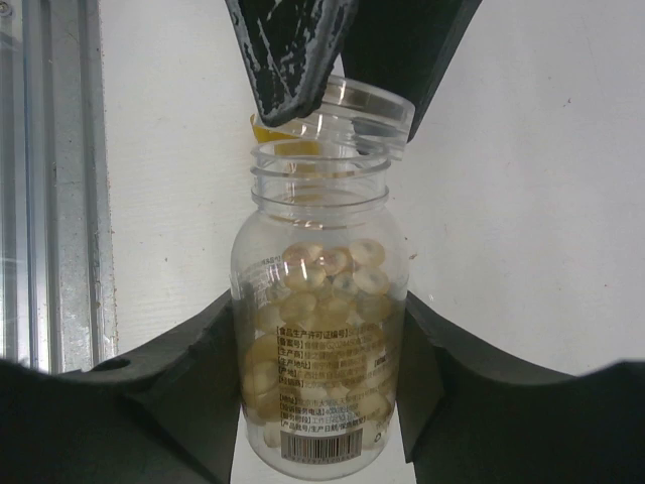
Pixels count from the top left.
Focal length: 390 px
closest to cam between point column 356, row 251 and point column 480, row 22?
Answer: I'd say point column 356, row 251.
Which sits further from the lens, point column 160, row 361 or point column 167, row 207?
Answer: Point column 167, row 207 sits farther back.
What's the additional depth of point column 475, row 46 compared with point column 344, row 276?
Answer: About 266 millimeters further away.
If I'm looking through this camera, how far away is point column 435, row 245?
Answer: Roughly 324 millimeters from the viewpoint.
Find the distance between point column 356, row 251 and point column 160, row 361.
Answer: Looks like 49 millimeters.
Straight-line distance, point column 480, row 22 to point column 475, row 46?
Answer: About 27 millimeters.
